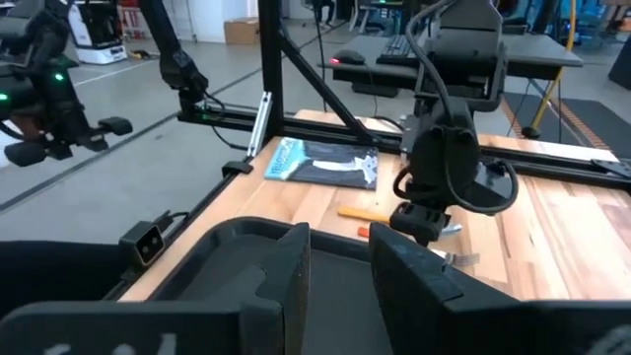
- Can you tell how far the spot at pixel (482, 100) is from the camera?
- About 31 cm from the camera.
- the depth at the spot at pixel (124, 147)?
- About 244 cm.
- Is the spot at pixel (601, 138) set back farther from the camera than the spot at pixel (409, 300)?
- Yes
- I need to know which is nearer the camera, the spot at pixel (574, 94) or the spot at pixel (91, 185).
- The spot at pixel (91, 185) is closer.
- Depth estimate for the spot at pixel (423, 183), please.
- That's 31 cm.
